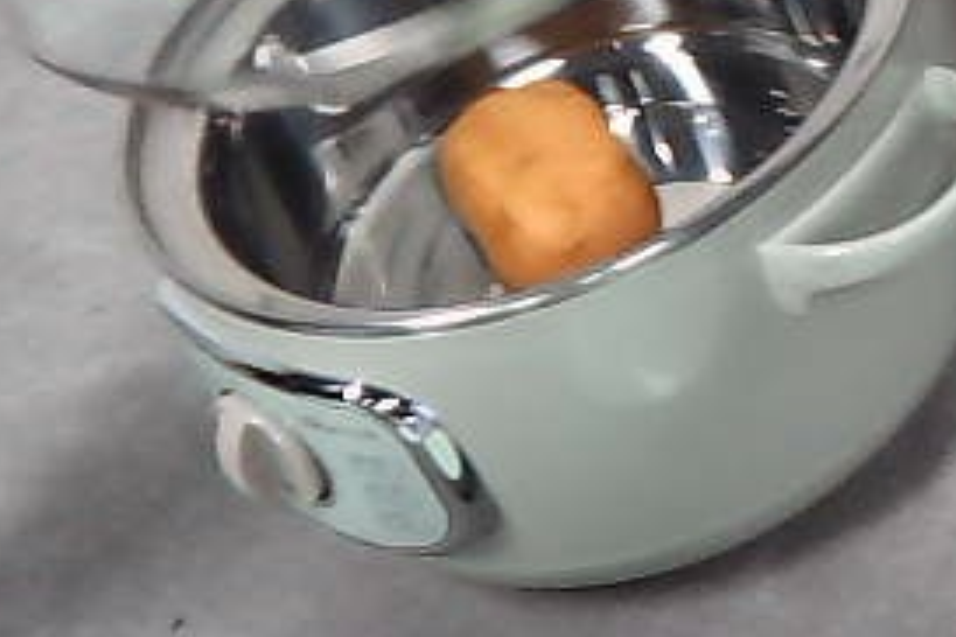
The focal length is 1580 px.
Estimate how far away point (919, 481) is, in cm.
48.2
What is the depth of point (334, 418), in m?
0.413
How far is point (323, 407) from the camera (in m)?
0.410
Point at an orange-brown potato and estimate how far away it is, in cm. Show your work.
Position in the image: (537, 173)
Edge pixels: (469, 226), (612, 138)
Apparent size = sqrt((612 - 469)^2 + (226 - 138)^2) = 168 px
Physical size: about 5.2 cm
Distance = focal length * physical size / apparent size = 1580 * 5.2 / 168 = 48.9 cm
